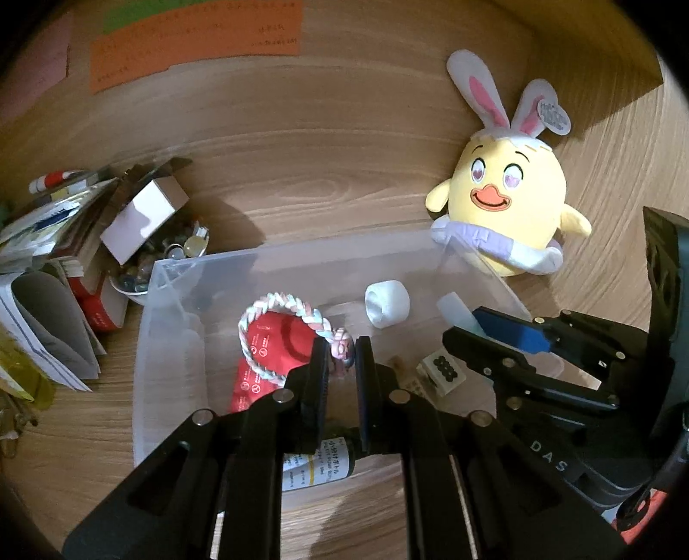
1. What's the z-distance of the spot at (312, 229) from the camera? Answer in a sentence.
The camera is separated from the spot at (312, 229) by 32.2 cm.
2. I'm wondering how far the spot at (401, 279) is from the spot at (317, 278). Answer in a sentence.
The distance from the spot at (317, 278) to the spot at (401, 279) is 8.9 cm.
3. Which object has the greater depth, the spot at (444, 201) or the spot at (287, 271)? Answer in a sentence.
As for the spot at (444, 201) and the spot at (287, 271), the farther away is the spot at (444, 201).
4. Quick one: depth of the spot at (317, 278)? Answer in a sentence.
From where the picture was taken, the spot at (317, 278) is about 21.8 cm away.
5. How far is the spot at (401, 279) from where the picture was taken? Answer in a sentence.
Measured from the camera, the spot at (401, 279) is 25.9 cm away.
